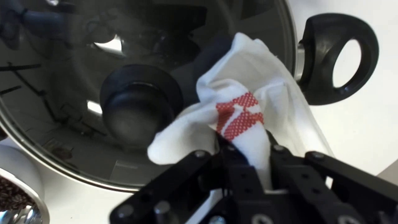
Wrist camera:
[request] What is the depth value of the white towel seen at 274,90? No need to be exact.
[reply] Close to 6 in.
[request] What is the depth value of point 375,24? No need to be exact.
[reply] Close to 12 in.
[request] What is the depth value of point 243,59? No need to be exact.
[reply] Close to 6 in.
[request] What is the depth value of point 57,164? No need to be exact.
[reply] Close to 9 in.
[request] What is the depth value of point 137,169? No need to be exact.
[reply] Close to 11 in.
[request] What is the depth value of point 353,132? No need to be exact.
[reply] Close to 16 in.
